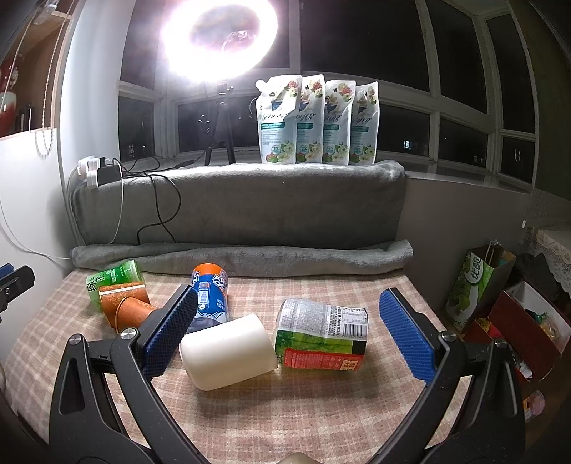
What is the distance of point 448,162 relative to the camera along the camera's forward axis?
1.11 meters

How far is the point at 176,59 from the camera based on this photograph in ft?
1.16

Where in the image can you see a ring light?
(218, 39)

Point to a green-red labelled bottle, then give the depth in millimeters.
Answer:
(321, 334), 196 millimeters

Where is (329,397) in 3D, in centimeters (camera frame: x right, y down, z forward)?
(4.7, 18.7, 18.2)

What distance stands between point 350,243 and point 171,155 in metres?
1.06

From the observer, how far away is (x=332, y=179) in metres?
0.39

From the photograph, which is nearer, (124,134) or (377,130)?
(377,130)

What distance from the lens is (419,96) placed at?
3.143 ft

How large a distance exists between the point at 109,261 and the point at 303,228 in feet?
1.48

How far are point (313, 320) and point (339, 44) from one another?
129.9 centimetres

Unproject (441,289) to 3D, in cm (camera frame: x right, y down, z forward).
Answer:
(46.2, 19.0, 51.9)

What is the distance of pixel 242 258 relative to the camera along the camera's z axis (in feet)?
1.31

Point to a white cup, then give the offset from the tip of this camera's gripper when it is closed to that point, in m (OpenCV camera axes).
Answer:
(228, 352), offset (-0.058, 0.087, 0.055)

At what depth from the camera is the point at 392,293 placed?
0.10 m

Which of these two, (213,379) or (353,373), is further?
(353,373)

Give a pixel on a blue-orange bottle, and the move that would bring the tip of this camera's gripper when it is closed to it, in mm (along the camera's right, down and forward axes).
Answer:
[211,298], offset (-100, 59, 136)

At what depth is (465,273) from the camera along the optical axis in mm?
465

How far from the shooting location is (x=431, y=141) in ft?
3.50

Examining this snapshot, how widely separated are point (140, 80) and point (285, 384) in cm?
120.9

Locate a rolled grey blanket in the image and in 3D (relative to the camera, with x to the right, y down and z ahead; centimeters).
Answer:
[243, 255], at (-8.0, 5.5, 39.9)

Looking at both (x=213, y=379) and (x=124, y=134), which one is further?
(x=124, y=134)
